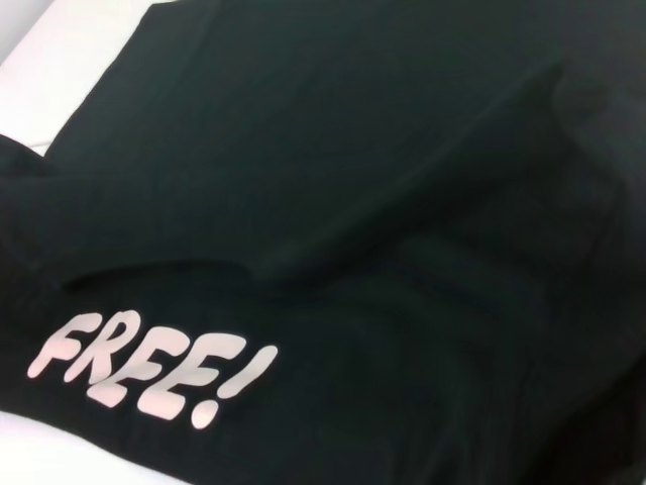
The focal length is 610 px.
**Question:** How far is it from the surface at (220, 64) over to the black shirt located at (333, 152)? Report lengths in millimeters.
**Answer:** approx 189 millimeters

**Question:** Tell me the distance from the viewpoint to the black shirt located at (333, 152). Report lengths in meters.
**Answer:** Close to 0.371 meters.

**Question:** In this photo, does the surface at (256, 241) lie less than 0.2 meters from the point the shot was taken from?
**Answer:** No.

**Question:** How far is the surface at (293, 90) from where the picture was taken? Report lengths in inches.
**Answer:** 17.0 inches.

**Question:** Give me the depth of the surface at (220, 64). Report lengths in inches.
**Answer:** 20.0 inches or so.

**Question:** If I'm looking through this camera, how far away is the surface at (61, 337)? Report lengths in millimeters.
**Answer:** The depth is 377 millimeters.

